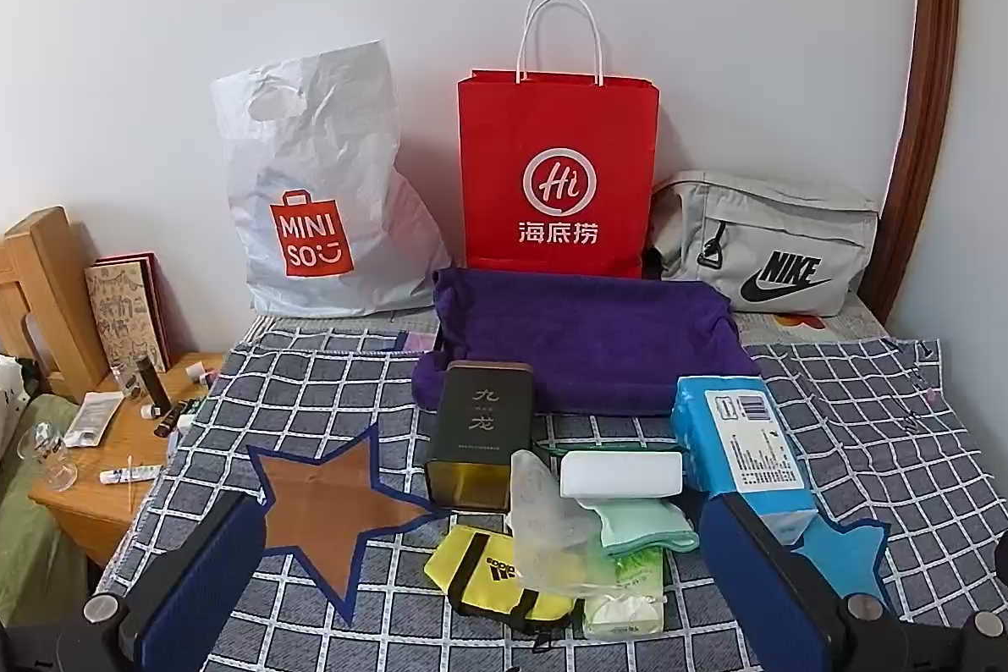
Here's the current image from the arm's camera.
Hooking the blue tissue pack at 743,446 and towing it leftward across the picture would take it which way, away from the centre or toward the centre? toward the centre
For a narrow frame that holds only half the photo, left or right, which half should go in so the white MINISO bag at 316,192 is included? left
